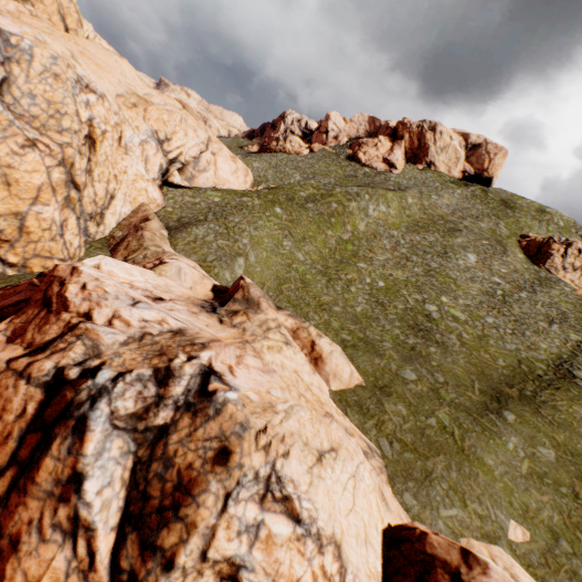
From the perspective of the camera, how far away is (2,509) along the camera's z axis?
32.3 feet

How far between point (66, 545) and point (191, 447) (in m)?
3.53

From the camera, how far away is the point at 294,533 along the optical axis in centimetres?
996

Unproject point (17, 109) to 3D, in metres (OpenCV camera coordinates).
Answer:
(-16.93, -11.24, 21.17)

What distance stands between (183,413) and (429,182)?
74610 mm

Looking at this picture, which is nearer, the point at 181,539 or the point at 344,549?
the point at 181,539

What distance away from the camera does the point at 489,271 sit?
48.7 meters

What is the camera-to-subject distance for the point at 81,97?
23698 mm

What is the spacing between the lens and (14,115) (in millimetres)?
21186

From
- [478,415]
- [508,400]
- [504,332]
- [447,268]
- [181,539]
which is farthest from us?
[447,268]

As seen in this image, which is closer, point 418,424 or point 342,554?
point 342,554

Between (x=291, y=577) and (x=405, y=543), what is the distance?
4091mm

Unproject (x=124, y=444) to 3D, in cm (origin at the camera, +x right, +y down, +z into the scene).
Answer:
(-502, 459, 1079)

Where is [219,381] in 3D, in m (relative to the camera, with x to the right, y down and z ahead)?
(-2.36, 2.93, 11.70)

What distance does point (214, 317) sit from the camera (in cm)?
2173

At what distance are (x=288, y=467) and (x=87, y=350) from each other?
26.1 feet

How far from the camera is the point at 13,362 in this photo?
40.8 ft

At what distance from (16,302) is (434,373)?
2676 cm

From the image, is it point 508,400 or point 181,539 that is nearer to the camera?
point 181,539

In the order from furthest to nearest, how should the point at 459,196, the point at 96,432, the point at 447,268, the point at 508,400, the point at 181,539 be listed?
the point at 459,196 → the point at 447,268 → the point at 508,400 → the point at 96,432 → the point at 181,539

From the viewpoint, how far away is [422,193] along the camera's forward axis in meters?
67.1

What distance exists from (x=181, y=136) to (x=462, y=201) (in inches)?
2193

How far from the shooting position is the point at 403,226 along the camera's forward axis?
5212cm
